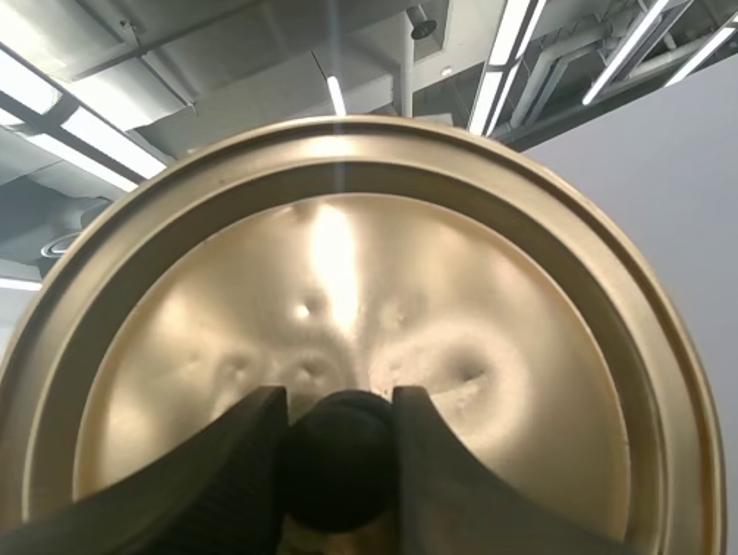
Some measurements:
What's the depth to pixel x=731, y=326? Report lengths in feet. 1.5
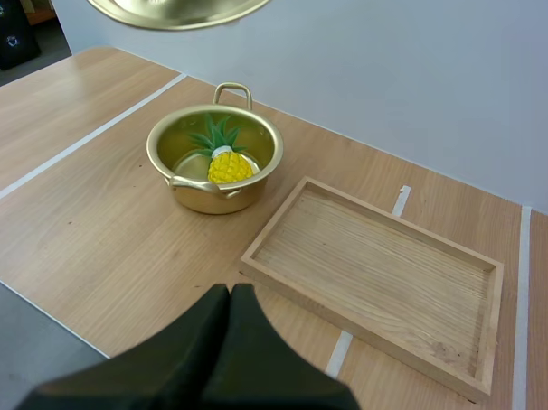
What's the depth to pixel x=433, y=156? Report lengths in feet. 1.7
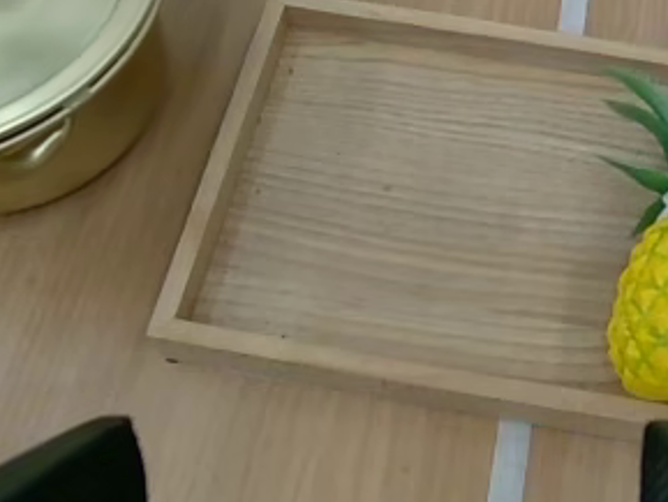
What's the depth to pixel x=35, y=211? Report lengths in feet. 1.3
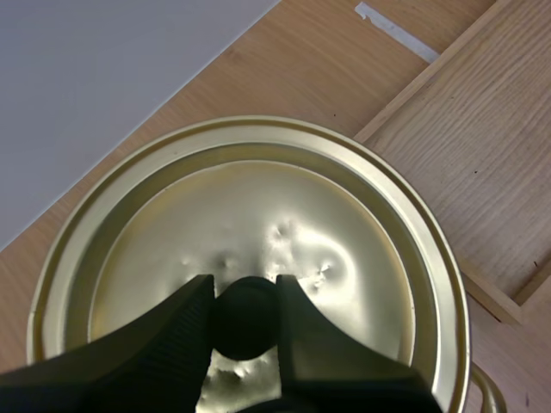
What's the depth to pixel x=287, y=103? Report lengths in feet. 0.9
